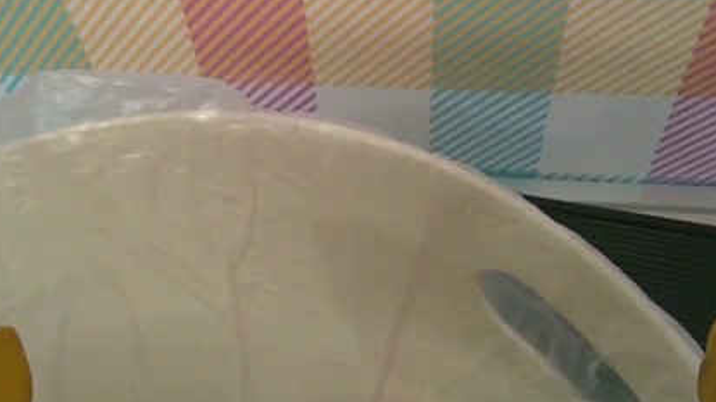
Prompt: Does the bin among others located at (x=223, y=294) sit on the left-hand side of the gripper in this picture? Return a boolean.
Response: true

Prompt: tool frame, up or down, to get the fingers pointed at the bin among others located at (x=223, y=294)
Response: down

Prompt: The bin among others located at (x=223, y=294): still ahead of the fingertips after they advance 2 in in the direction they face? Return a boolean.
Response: true

